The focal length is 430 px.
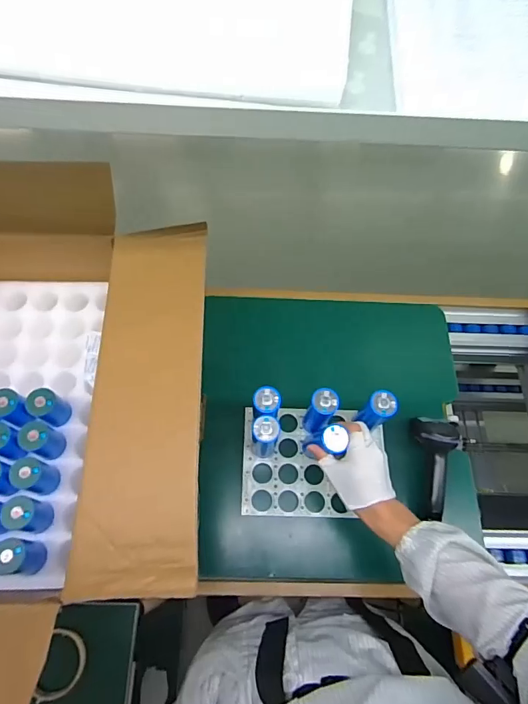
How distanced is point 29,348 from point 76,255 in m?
0.19

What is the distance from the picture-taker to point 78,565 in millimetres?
454

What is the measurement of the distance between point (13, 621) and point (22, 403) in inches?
10.88

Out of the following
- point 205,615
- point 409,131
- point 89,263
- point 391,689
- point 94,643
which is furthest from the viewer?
point 205,615

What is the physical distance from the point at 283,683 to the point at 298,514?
25.8cm

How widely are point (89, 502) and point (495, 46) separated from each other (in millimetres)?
577

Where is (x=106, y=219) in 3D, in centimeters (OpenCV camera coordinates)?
(-27.7, -23.1, 74.9)

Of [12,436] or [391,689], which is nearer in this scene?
[391,689]

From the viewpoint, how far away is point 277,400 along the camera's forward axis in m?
0.62

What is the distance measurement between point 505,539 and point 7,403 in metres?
0.87

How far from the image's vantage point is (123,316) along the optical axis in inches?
22.30

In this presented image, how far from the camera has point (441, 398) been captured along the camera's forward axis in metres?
0.82

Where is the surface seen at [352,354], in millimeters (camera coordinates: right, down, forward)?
(199, 5, 968)

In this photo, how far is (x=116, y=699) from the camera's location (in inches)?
24.58

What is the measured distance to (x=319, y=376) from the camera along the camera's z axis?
3.241ft

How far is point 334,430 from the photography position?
1.977ft

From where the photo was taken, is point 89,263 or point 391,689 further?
point 89,263

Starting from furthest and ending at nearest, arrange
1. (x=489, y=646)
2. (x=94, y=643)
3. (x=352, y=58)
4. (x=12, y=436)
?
1. (x=94, y=643)
2. (x=12, y=436)
3. (x=489, y=646)
4. (x=352, y=58)

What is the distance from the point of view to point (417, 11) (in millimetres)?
349

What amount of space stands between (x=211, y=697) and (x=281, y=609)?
0.820ft

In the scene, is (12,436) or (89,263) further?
(89,263)

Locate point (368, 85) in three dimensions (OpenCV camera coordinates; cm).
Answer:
(7.9, -20.2, 32.4)

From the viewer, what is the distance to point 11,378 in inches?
26.21
